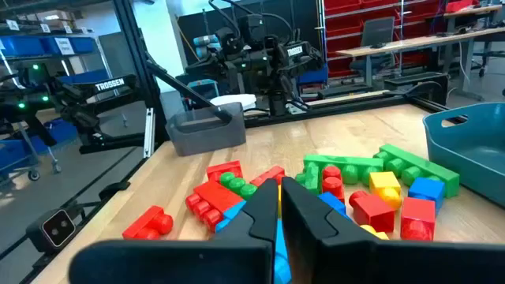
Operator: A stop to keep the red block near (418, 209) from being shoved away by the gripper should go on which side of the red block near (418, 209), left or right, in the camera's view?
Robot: right
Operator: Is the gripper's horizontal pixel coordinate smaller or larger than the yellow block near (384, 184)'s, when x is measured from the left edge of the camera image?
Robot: smaller
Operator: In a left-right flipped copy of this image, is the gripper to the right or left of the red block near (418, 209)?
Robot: right
